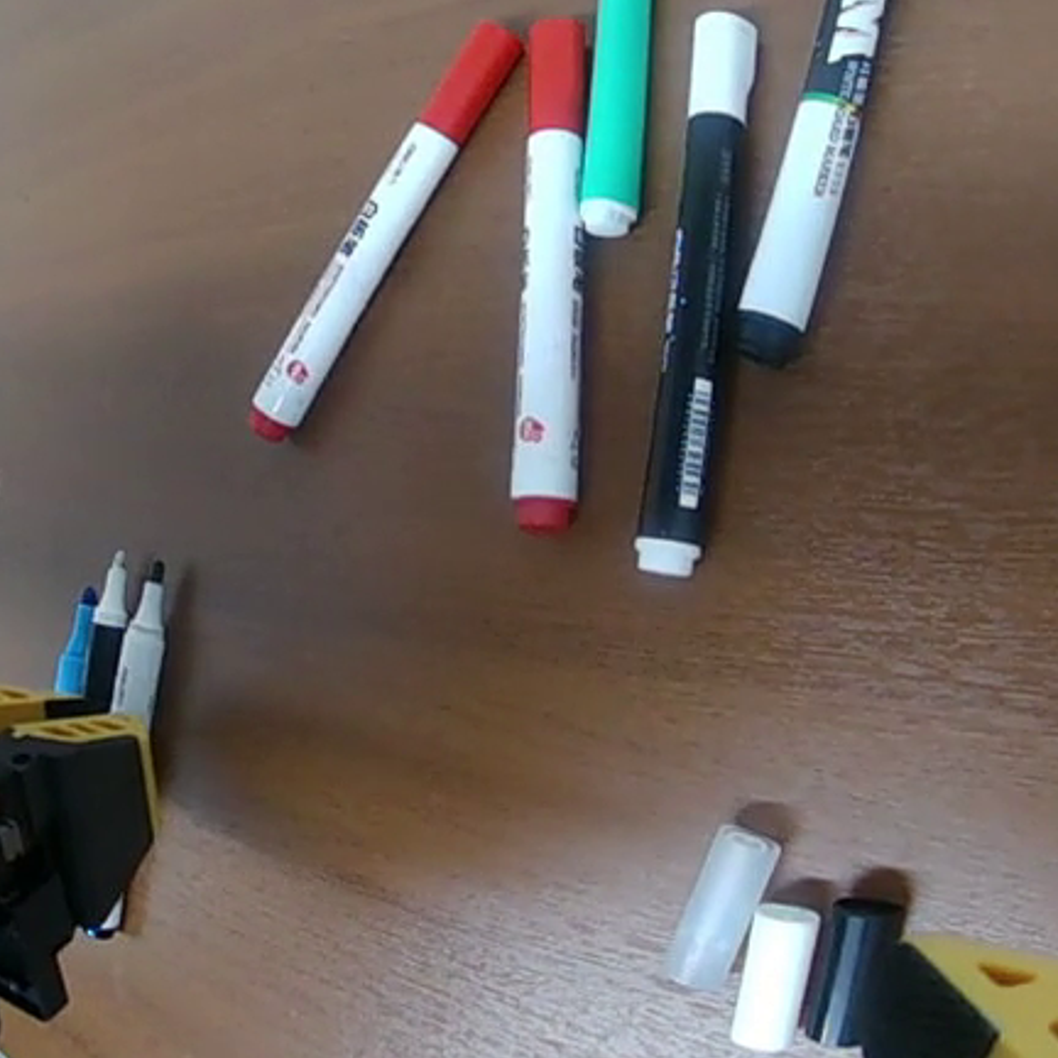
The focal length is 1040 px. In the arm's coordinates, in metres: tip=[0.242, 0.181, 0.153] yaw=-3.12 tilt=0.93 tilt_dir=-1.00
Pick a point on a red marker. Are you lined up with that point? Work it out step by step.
Red marker: at (549, 295)
Where the gripper would land if lowered vertically: (849, 847)
Error right in the image ≈ -0.061 m
Error up in the image ≈ 0.137 m
Image right, in the arm's axes = (cos(yaw), sin(yaw)) = (cos(-3.12), sin(-3.12)) = (-1.000, -0.022)
Image up, in the arm's axes = (-sin(yaw), cos(yaw)) = (0.022, -1.000)
Move = error right * image right + error up * image up = -0.061 * (-1.000, -0.022) + 0.137 * (0.022, -1.000) = (0.064, -0.136) m
New position = tip + move = (0.242, 0.181) + (0.064, -0.136) = (0.306, 0.045) m
Distance to move = sqrt(0.064^2 + (-0.136)^2) = 0.150 m
Lined up (within 0.02 m)? 0.150 >= 0.02, so no
